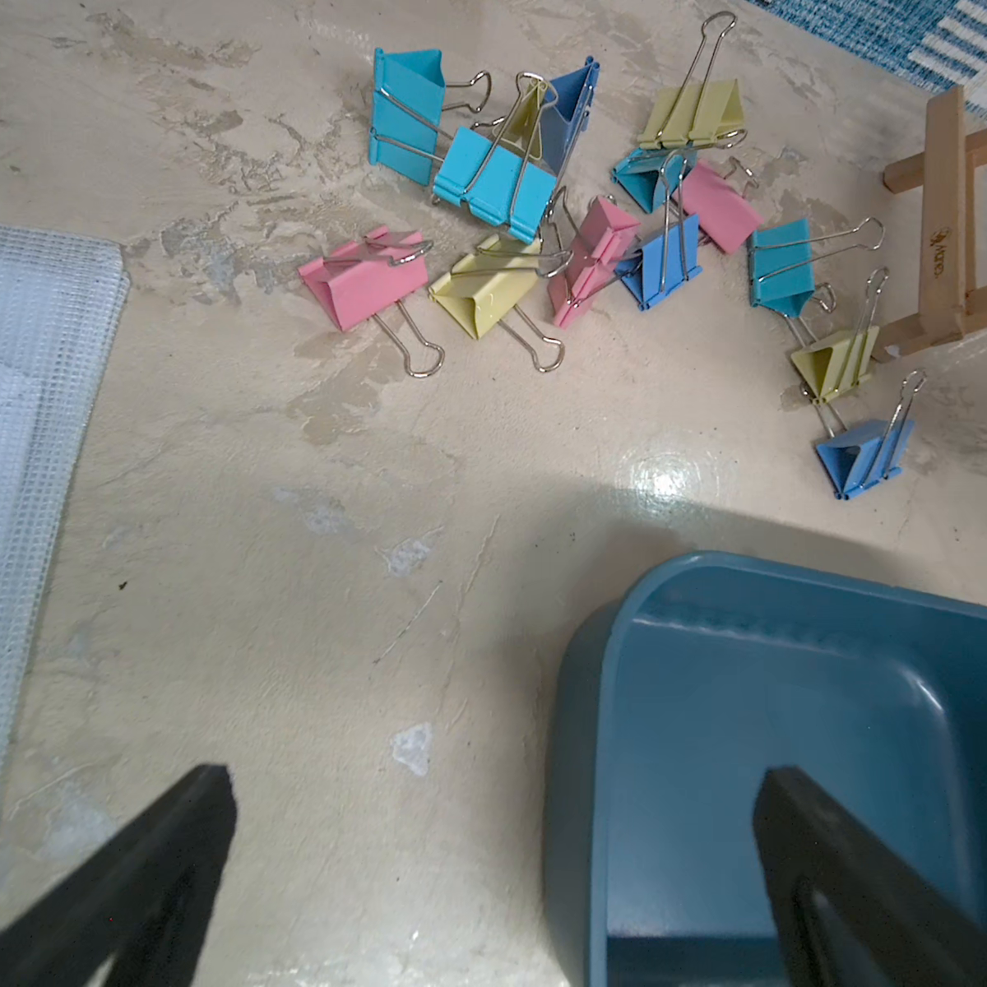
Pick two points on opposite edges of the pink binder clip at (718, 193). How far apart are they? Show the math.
Actual size ≈ 4.9 cm
Opposite edges: (693, 168), (755, 230)
Size in the image = sqrt((755 - 693)^2 + (230 - 168)^2) = 88 px
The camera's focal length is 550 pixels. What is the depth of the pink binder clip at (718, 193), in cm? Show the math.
Distance = focal length * actual size / size in the image = 550 * 4.9 / 88 = 30.6 cm
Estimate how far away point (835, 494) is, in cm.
30.8
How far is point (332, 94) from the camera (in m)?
0.285
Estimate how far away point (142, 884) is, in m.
0.072
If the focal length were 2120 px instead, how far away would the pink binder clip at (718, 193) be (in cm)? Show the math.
Distance = focal length * actual size / size in the image = 2120 * 4.9 / 88 = 118.0 cm
